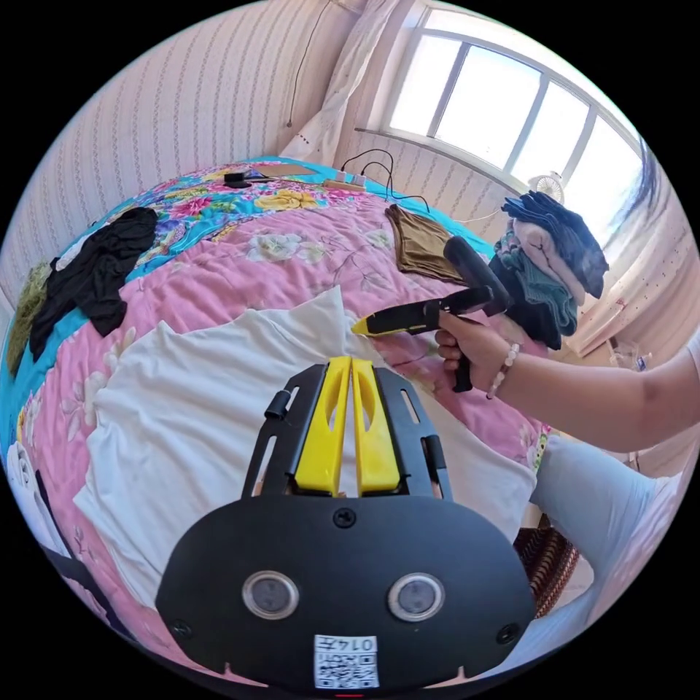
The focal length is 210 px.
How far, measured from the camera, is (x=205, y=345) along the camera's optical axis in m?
0.282

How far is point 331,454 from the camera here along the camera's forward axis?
0.069 m

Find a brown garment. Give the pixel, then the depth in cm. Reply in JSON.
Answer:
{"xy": [424, 243], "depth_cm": 57.9}

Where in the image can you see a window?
[510,109]

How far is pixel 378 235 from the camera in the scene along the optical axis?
0.565 metres

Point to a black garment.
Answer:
(95, 273)

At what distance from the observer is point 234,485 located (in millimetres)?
203

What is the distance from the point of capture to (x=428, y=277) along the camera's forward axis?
520 millimetres

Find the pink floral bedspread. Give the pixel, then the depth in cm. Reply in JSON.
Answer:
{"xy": [241, 277], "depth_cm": 35.4}

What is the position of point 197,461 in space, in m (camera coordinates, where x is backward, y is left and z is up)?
(-0.203, 0.203, -0.136)

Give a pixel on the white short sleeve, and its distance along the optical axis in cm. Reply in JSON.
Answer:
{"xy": [197, 407], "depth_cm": 23.9}

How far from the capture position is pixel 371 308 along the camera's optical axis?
39.8cm

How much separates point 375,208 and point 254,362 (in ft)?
2.622

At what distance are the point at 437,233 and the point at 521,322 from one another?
1.477ft

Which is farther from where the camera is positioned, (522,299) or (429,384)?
(522,299)

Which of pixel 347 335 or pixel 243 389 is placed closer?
pixel 243 389

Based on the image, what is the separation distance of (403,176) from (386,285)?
175.6cm

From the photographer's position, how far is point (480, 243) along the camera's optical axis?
2.769 feet

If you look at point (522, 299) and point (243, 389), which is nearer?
point (243, 389)

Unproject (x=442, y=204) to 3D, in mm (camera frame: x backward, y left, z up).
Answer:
(-1372, -768, 1308)

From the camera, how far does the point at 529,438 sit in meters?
0.320

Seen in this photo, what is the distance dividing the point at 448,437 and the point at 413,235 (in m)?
0.617
